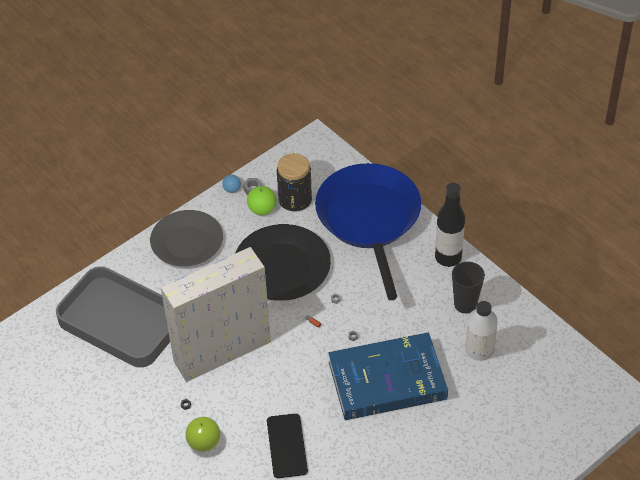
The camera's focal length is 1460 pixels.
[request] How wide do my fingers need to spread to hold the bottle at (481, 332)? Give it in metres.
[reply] About 0.06 metres.
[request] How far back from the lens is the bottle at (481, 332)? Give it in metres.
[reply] About 3.00 metres.
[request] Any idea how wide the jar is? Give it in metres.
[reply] About 0.07 metres.
